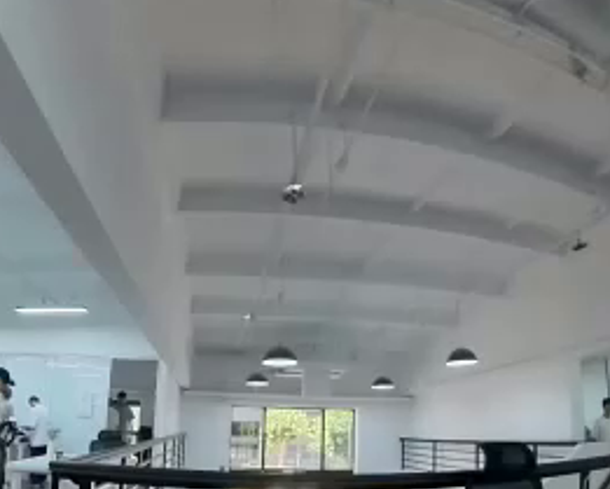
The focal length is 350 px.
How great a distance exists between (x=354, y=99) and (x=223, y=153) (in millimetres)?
1365

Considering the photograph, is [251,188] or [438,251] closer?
[251,188]

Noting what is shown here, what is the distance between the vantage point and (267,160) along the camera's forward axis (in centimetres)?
387.1

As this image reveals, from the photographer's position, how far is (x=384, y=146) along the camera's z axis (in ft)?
12.515

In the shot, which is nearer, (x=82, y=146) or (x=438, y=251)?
(x=82, y=146)

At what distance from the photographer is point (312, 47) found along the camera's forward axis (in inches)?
107.29

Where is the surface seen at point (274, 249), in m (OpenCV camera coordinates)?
(-0.438, 0.061, 5.344)

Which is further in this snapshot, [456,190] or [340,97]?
[456,190]

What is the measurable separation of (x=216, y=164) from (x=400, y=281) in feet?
12.061

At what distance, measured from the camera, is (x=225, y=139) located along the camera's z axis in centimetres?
352.7

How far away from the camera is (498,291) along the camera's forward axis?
6474 mm

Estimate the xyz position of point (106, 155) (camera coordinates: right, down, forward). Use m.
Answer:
(-0.966, -0.511, 1.670)

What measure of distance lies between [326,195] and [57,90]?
3.473m

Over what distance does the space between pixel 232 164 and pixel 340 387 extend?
4690 millimetres

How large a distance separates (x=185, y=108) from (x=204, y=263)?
3006mm

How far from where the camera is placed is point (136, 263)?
241.0 cm

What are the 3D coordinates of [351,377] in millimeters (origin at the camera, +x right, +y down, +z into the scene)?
(1004, 2523, 6729)

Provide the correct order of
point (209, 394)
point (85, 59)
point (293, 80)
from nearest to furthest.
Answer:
1. point (85, 59)
2. point (293, 80)
3. point (209, 394)

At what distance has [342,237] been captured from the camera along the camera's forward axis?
529.3cm

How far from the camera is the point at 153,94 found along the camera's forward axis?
2.580 metres

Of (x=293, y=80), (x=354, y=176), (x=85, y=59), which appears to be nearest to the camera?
(x=85, y=59)

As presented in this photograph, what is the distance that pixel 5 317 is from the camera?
4537 mm

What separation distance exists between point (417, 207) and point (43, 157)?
4.285 metres
